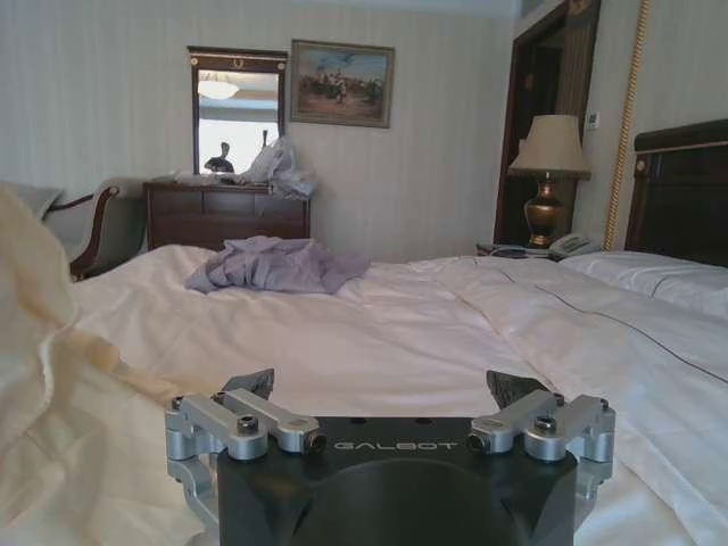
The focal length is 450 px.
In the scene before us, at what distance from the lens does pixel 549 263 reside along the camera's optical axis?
165.4 centimetres

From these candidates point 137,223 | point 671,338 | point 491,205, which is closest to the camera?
point 671,338

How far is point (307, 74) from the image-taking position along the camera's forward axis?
347.8cm

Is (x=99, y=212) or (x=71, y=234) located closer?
(x=99, y=212)

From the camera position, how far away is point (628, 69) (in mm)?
2183

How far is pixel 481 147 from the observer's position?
3.711 metres

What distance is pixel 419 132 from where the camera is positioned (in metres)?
3.649

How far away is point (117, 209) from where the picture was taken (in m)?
2.997

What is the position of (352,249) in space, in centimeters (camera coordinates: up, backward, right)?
(22.0, -378.2, -6.4)

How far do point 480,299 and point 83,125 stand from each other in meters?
3.596

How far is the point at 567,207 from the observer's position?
259.2 centimetres

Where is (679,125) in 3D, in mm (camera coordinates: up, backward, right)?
(627, -1851, 1335)

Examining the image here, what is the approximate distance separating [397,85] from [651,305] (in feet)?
10.154

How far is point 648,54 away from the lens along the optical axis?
204.2cm

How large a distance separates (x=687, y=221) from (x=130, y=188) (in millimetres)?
3093

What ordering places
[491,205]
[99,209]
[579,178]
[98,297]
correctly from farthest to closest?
[491,205] → [99,209] → [579,178] → [98,297]

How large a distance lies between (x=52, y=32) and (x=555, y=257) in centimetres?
383.7

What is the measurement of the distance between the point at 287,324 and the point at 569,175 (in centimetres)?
199.7

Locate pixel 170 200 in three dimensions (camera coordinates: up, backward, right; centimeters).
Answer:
(52.5, -311.7, -132.9)

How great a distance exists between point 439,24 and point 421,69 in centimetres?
36.9

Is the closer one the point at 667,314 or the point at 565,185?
the point at 667,314

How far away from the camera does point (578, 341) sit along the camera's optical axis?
0.744m

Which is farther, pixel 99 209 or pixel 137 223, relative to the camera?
pixel 137 223
